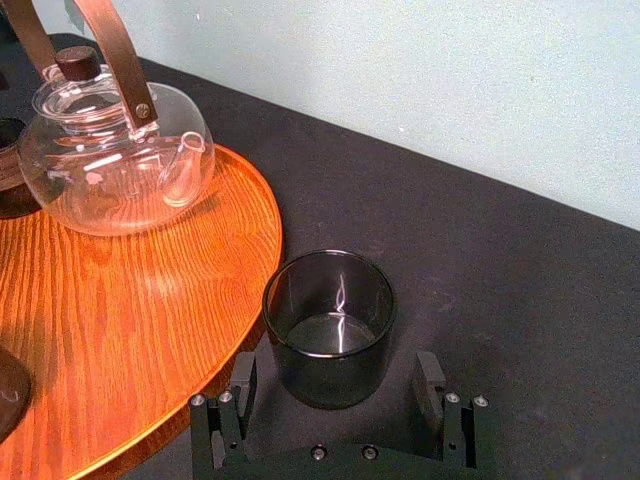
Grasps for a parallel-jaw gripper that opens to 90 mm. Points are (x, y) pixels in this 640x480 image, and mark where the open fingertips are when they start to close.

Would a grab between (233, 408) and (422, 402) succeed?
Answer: No

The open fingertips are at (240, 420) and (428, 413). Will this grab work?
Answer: No

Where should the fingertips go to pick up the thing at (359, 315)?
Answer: [[250, 334], [410, 327]]

